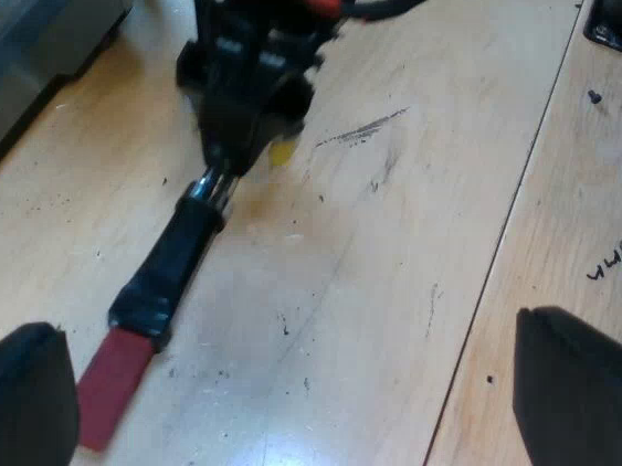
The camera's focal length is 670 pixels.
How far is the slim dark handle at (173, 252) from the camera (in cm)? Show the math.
True size ≈ 7.0 cm
Endpoints: (135, 330), (200, 200)
Apparent size = √((200 - 135)² + (330 - 200)²) = 145 px
Depth = focal length × true size / apparent size = 670 × 7.0 / 145 = 32.3 cm
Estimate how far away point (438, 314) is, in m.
0.335
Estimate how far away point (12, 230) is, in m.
0.338
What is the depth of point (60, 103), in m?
0.379
